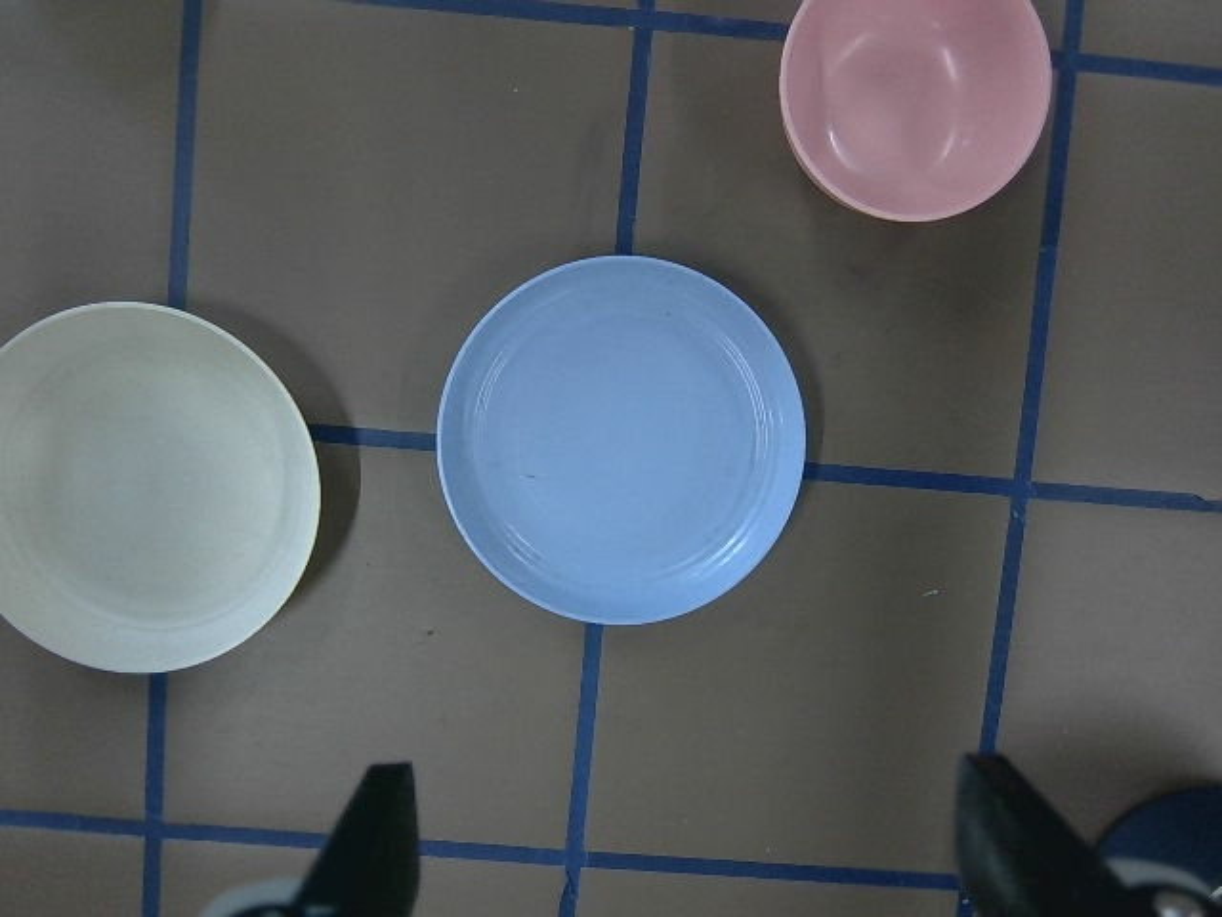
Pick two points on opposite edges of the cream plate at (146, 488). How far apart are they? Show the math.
Actual size ≈ 20.1 cm
Edges: (160, 306), (160, 673)
Size in pixels = 673 − 306 = 367 px
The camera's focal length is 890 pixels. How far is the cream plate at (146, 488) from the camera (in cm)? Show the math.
Distance from the camera = focal length × actual size / size in pixels = 890 × 20.1 / 367 = 48.7 cm
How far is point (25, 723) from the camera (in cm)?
51.3
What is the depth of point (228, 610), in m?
0.497
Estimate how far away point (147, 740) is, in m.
0.516
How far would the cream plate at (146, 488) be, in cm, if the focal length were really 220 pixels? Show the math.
Distance from the camera = focal length × actual size / size in pixels = 220 × 20.1 / 367 = 12.0 cm
